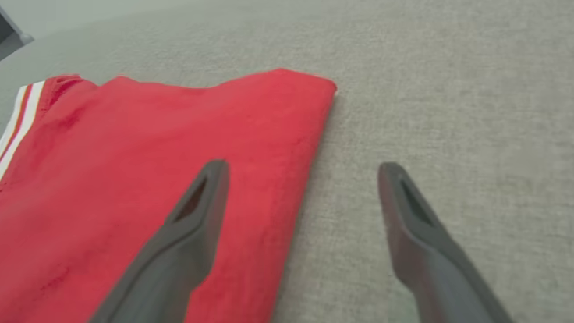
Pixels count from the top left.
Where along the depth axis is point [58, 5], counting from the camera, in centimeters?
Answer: Roughly 93.3cm
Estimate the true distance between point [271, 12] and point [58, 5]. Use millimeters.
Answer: Roughly 847mm
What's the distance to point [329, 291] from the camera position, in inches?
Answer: Roughly 5.2in
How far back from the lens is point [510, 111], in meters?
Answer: Roughly 0.159m
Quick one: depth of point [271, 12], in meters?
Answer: Roughly 0.327m
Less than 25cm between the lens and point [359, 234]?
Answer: Yes
